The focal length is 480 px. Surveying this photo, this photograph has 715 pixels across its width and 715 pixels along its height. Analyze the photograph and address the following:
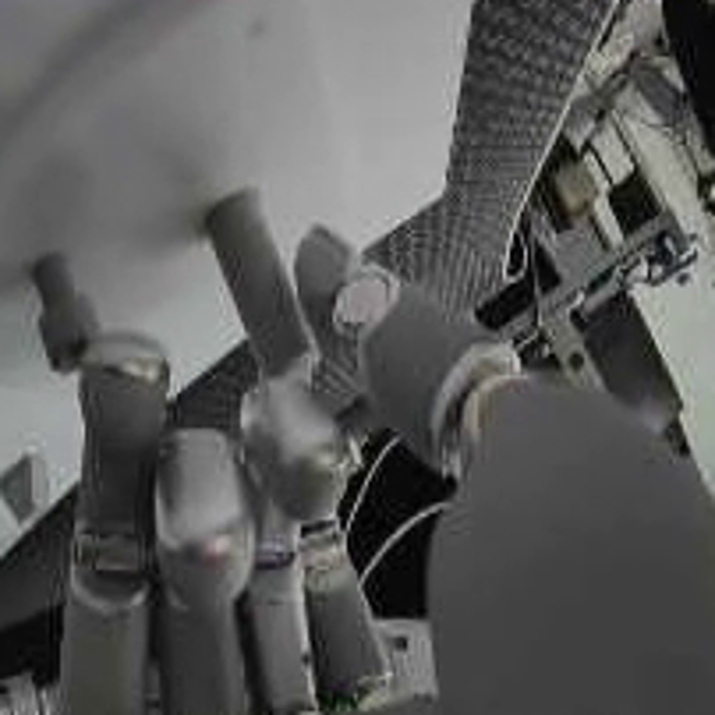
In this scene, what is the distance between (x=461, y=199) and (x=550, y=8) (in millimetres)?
123

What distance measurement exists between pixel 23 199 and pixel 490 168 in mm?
231

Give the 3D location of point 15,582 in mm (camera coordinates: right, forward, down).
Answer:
(-266, 292, 129)

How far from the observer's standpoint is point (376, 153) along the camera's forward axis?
16.4cm

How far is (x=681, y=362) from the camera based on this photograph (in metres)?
3.139

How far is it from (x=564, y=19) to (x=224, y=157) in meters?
0.140

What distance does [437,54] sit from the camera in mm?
133

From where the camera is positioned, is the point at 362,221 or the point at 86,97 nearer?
the point at 86,97

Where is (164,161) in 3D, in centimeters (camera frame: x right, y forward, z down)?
(-4.3, 9.9, -3.6)

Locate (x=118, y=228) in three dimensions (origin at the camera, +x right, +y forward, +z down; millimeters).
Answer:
(-57, 105, -26)

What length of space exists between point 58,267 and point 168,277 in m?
0.045

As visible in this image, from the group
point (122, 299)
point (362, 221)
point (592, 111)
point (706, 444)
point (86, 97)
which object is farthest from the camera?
point (706, 444)

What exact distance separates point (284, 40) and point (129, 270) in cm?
6.4

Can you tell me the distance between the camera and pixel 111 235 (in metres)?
0.105

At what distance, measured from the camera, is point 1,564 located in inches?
9.73

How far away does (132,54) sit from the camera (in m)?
0.074

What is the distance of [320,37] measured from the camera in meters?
0.103

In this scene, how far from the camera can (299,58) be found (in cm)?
10.2

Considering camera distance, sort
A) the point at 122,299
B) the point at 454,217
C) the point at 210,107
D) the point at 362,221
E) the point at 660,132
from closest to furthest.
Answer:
the point at 210,107
the point at 122,299
the point at 362,221
the point at 454,217
the point at 660,132

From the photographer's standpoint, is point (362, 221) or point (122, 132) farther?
point (362, 221)

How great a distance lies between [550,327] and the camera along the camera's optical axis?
1.173 metres

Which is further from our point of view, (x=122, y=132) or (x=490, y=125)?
(x=490, y=125)

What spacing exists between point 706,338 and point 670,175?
122.8 centimetres
